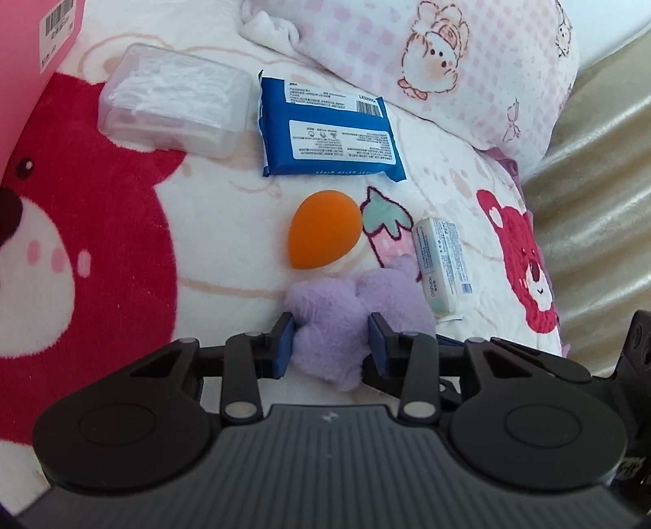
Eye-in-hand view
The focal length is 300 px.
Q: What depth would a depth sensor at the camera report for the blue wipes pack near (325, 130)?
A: 0.210 m.
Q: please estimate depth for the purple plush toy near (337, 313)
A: 0.136 m.
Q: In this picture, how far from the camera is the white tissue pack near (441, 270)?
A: 0.228 m.
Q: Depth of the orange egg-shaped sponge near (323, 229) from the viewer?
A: 0.167 m.
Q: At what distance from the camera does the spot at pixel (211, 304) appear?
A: 0.140 m.
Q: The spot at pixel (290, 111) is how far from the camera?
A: 0.197 m.
